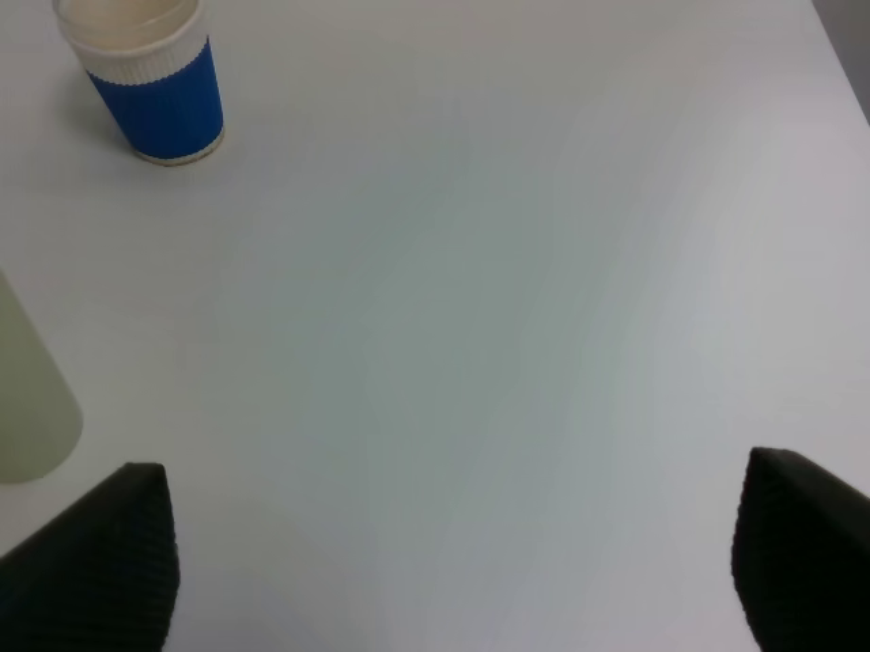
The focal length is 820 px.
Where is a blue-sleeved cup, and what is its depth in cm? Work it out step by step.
Position in the image: (143, 50)
Opposite edges: (95, 86), (213, 64)
Apparent span = √((213 − 95)² + (86 − 64)²) = 120 px
True span ≈ 6.2 cm
Distance from the camera = focal length × true span / apparent span = 820 × 6.2 / 120 = 42.4 cm
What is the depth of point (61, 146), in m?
0.502
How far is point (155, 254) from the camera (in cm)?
45.0
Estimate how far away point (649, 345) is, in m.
0.406
